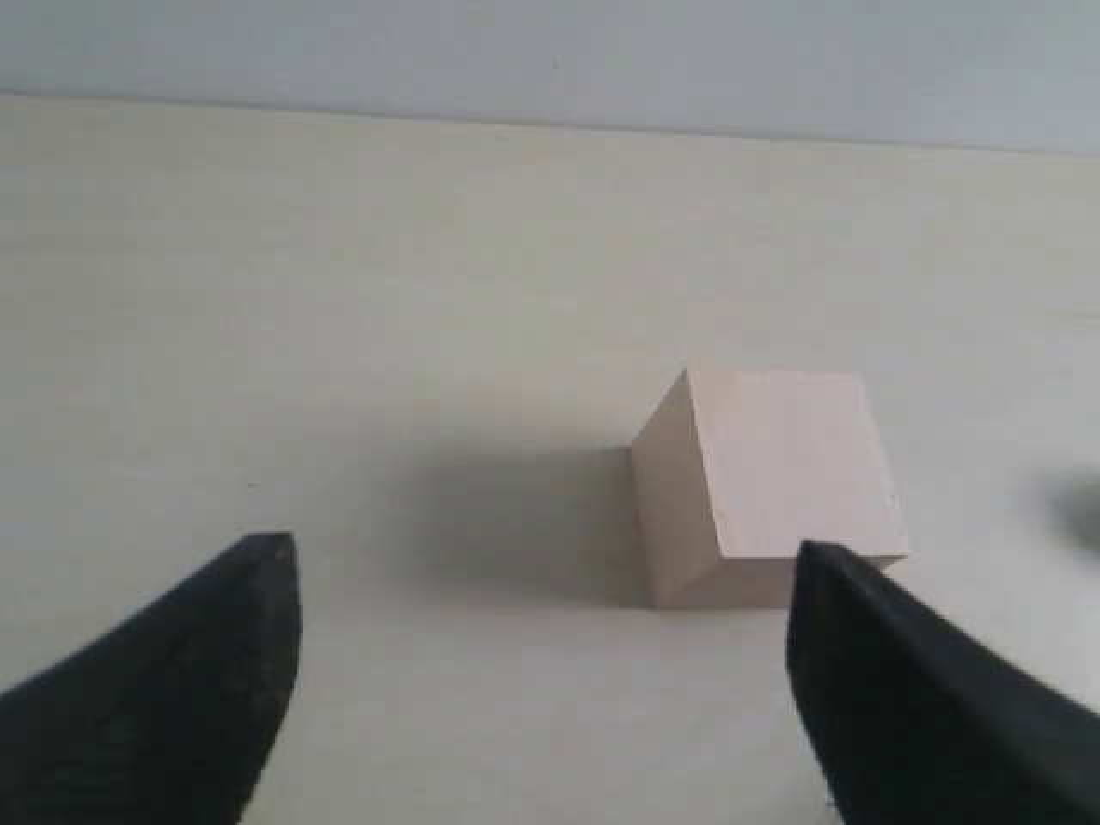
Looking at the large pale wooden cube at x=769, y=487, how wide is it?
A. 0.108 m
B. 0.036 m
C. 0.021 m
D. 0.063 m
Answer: A
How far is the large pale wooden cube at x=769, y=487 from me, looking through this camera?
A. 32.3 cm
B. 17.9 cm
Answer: A
